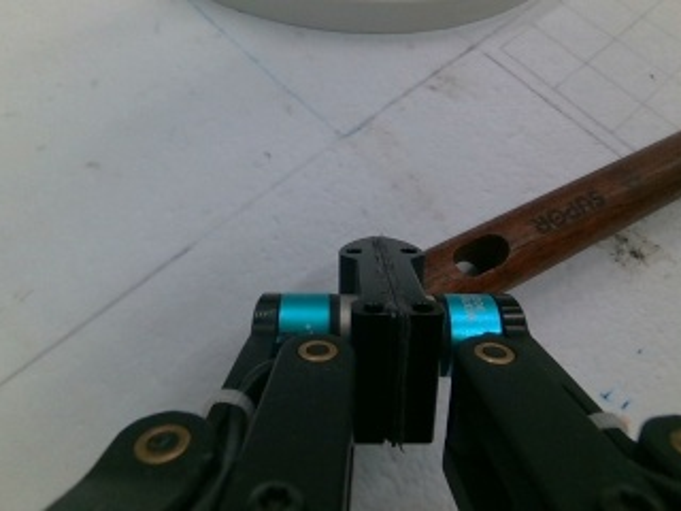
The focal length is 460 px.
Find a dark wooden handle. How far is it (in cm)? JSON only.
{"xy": [509, 250], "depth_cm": 9.8}
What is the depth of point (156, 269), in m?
0.12
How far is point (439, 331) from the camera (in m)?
0.07
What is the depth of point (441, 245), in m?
0.10
